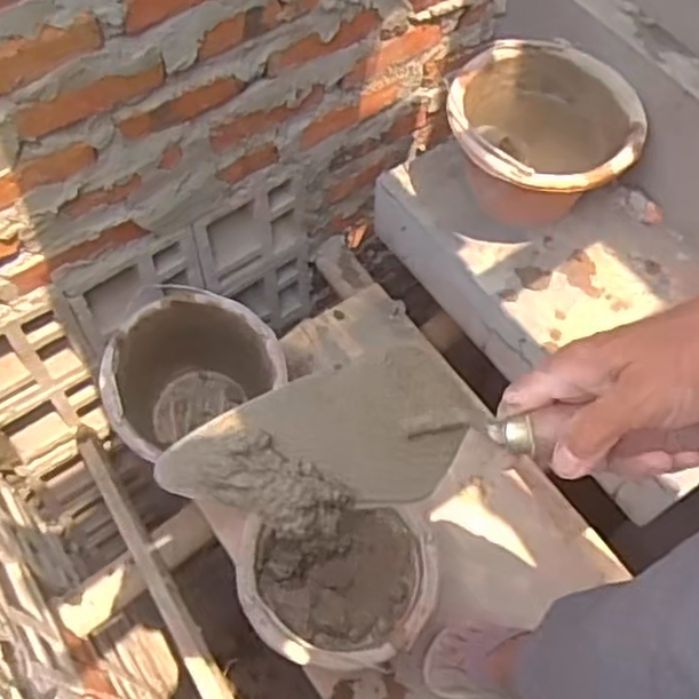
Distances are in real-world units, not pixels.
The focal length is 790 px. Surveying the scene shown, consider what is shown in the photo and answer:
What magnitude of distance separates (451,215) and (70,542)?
1.03 metres

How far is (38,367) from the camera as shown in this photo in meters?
1.14

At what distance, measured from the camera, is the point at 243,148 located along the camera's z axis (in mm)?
1058

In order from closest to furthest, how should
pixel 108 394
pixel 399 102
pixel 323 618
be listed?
pixel 323 618, pixel 108 394, pixel 399 102

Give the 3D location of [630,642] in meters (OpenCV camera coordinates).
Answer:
(0.181, 0.189, 0.520)

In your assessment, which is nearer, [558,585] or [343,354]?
[558,585]

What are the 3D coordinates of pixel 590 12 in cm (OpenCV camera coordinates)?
(31.9, -44.6, 103.8)

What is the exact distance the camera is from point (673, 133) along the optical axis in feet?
3.42

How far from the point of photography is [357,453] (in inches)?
17.71

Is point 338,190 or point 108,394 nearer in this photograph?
point 108,394

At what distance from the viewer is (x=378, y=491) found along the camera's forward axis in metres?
0.46

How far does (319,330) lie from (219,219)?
0.868ft

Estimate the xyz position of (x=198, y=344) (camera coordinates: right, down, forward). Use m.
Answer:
(-0.211, -0.007, 1.107)

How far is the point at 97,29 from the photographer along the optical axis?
79.3 centimetres

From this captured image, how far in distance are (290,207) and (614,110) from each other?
0.49m

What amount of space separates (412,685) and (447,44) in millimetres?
901

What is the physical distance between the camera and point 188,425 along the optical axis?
1.20 metres

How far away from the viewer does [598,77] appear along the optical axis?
1051mm

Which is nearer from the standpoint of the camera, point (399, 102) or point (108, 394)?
point (108, 394)

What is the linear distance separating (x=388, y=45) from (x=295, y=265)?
1.385 ft

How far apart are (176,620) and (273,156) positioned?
2.238ft

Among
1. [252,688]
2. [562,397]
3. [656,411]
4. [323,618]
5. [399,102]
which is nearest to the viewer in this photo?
[656,411]

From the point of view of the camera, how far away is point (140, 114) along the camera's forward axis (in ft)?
2.99
